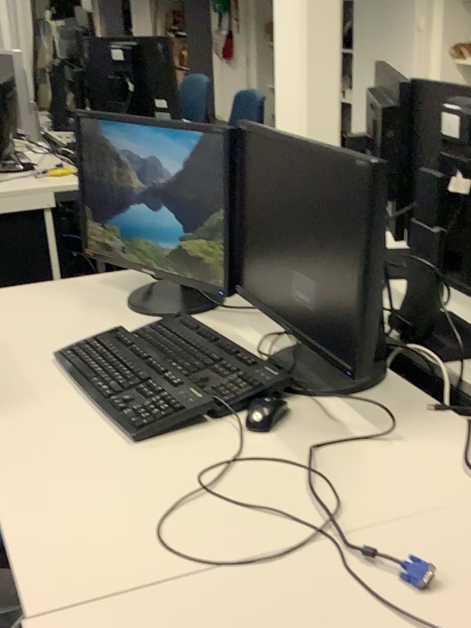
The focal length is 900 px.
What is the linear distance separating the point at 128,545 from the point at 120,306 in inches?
39.2

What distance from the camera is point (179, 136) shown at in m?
2.07

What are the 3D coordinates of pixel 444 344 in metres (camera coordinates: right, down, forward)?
(0.43, 0.06, 1.86)

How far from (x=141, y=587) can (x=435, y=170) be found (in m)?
1.07

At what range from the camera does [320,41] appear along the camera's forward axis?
3.46 metres

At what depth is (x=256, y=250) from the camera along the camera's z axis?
185 centimetres

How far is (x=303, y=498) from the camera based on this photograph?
52.5 inches

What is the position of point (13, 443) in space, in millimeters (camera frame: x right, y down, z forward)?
(-380, 220, 1529)

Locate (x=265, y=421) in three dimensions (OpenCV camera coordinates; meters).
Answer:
(0.05, 0.19, 1.56)

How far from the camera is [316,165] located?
1573mm

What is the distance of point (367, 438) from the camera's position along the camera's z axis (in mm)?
1499

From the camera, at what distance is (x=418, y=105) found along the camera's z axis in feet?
6.22

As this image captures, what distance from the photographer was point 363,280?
1.44 metres

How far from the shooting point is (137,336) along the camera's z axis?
1.92 meters
